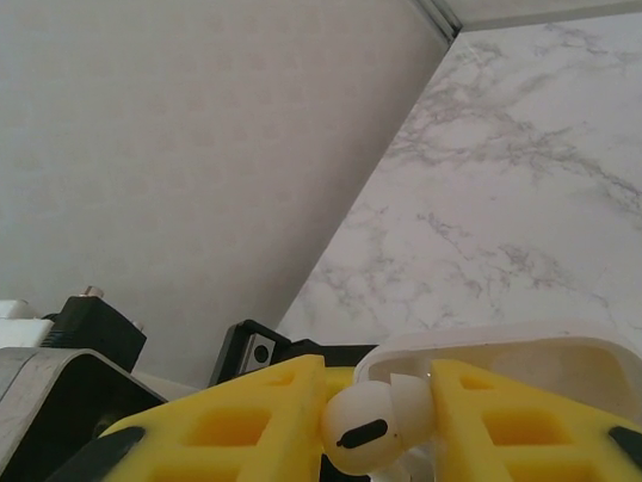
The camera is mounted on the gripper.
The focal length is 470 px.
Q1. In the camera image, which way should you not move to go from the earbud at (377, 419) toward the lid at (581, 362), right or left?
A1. left

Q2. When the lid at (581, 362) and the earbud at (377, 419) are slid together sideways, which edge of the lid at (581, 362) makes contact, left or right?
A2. left

